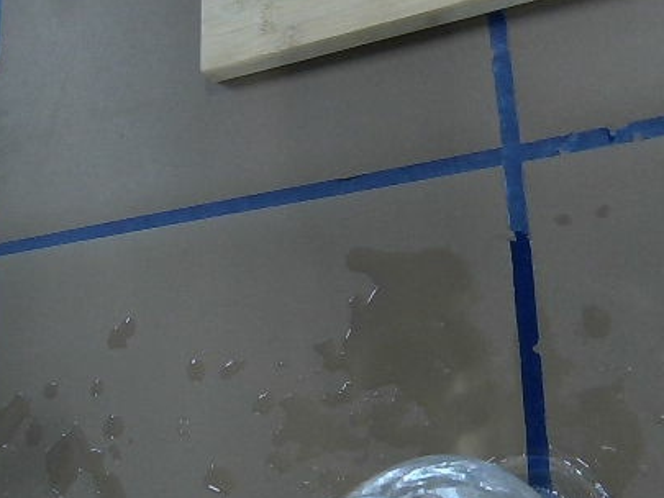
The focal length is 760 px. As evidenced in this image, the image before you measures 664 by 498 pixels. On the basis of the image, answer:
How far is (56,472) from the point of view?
0.50 meters

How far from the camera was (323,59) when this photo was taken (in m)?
0.47

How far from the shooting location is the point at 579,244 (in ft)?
1.24

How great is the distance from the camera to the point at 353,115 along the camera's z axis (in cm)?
45.0

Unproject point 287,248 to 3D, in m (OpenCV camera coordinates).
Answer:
(-0.026, 0.000, 0.453)

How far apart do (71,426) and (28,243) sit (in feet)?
0.46

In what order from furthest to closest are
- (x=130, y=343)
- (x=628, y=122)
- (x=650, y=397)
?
1. (x=130, y=343)
2. (x=628, y=122)
3. (x=650, y=397)

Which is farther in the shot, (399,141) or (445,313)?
(399,141)

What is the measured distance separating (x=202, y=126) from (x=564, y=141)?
232 millimetres

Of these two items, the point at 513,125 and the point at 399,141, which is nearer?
the point at 513,125

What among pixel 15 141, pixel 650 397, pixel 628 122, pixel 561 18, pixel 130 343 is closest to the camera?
pixel 650 397

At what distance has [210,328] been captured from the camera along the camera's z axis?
46.6 centimetres

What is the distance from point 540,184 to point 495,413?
0.12m

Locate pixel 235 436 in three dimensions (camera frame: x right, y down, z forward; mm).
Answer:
(-57, 111, 444)

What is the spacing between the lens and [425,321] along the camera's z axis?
406 mm

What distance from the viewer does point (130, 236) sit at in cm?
50.9

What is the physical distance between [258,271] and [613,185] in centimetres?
20.6

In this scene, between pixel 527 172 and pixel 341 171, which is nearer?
pixel 527 172

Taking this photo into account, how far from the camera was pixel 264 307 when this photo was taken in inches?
17.79

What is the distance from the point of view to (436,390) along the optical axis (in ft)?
1.30

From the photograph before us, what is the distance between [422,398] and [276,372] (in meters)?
0.09

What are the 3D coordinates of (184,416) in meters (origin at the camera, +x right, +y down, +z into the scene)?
(-0.091, 0.103, 0.462)

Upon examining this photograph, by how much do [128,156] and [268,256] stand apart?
13.9cm
